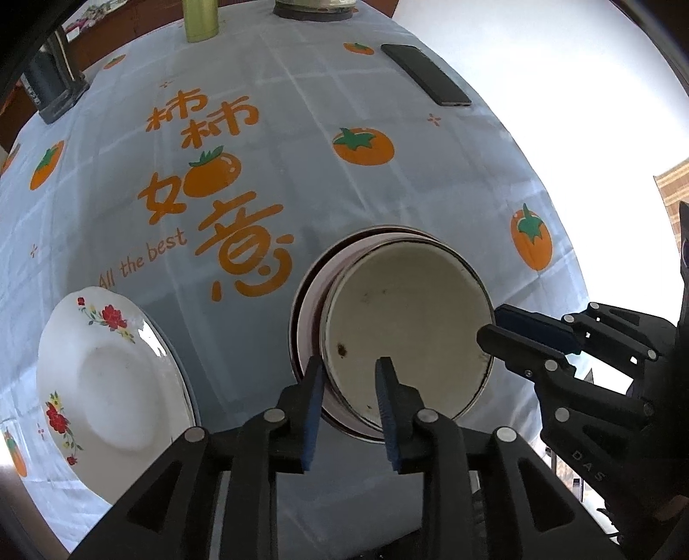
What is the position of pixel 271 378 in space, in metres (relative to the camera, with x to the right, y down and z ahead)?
(-0.055, 0.059, 0.181)

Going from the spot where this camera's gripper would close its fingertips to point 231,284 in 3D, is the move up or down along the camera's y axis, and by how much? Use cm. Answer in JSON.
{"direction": "up", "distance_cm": 4.4}

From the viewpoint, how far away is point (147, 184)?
18.1cm

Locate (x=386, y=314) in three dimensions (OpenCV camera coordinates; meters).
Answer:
(0.025, 0.011, 0.165)

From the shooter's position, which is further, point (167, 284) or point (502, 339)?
point (167, 284)

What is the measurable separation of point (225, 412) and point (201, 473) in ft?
0.442

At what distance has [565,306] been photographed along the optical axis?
259 millimetres

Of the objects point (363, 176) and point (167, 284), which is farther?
point (363, 176)

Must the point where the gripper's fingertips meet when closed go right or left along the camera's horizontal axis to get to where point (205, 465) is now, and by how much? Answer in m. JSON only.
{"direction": "left", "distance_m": 0.040}

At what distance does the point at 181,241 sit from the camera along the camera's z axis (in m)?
0.183

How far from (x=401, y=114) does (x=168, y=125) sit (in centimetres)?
26.7

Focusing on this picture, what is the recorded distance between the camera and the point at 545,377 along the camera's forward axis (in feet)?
0.305

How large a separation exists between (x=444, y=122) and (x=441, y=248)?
23.4cm

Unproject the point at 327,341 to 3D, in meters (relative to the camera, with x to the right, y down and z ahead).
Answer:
(-0.009, 0.021, 0.121)

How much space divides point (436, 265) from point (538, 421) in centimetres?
24.7

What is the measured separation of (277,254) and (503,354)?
0.168 metres

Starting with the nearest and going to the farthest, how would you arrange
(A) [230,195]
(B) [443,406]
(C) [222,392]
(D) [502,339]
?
1. (D) [502,339]
2. (B) [443,406]
3. (C) [222,392]
4. (A) [230,195]

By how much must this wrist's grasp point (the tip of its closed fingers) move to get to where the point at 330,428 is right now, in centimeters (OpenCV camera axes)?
(-1.3, 6.6, 5.3)

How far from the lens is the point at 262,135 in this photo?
211 mm

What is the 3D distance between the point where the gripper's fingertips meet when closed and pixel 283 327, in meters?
0.076

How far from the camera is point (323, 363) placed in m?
0.116

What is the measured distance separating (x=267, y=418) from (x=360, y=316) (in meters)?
0.098

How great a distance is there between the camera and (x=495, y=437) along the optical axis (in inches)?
2.43

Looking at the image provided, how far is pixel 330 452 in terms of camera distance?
0.180m

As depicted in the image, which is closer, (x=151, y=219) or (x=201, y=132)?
(x=151, y=219)

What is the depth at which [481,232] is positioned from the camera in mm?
241

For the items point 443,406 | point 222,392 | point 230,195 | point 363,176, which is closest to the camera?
point 443,406
